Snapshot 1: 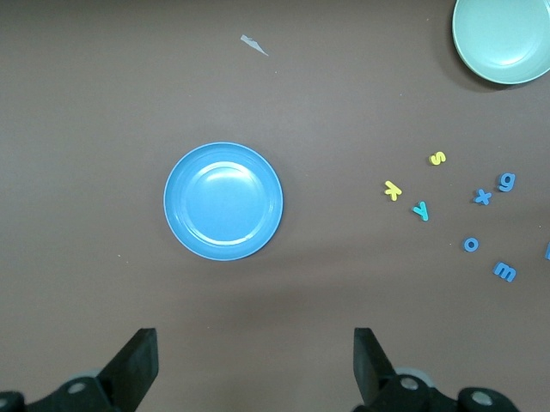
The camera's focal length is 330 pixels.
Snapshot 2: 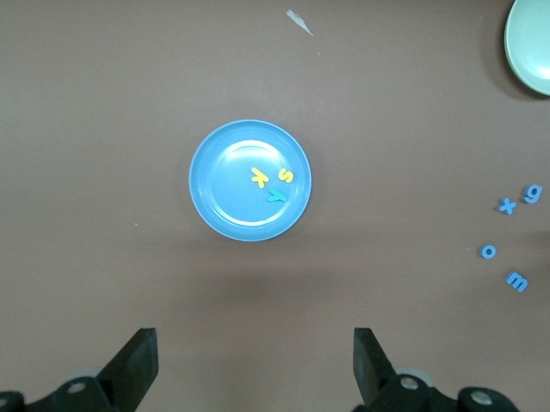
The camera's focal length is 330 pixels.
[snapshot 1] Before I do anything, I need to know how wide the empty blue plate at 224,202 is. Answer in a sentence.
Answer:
It measures about 7.8 inches.
